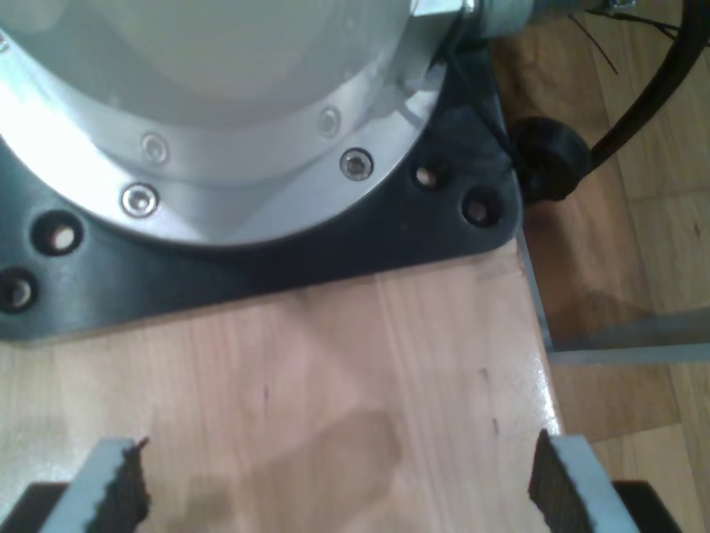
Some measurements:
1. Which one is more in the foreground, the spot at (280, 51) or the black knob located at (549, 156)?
The spot at (280, 51)
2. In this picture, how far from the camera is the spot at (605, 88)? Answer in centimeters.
110.2 cm
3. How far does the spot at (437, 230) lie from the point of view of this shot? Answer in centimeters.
18.8 cm
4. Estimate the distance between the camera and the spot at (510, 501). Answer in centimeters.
18.5 cm
